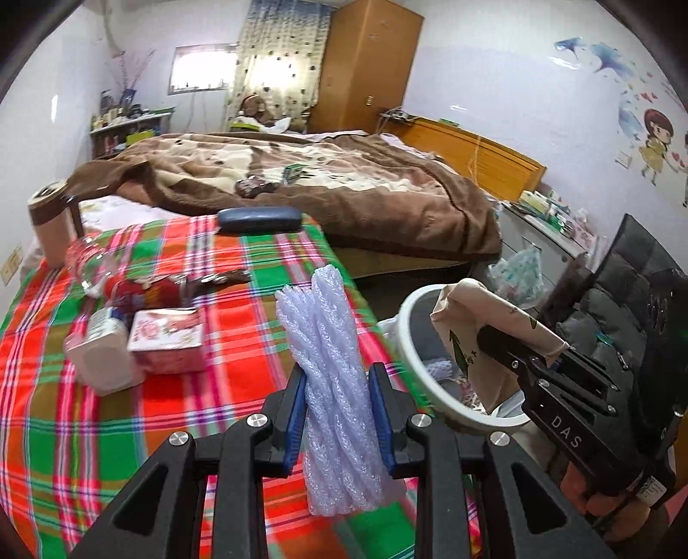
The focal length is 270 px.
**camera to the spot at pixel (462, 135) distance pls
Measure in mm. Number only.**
1311

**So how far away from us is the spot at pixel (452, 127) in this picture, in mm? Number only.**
1365

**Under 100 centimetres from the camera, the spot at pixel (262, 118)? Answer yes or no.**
no

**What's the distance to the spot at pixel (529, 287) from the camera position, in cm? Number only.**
83.1

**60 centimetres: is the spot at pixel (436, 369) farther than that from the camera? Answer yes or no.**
no

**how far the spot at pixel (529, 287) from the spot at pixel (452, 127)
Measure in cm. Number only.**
122.4

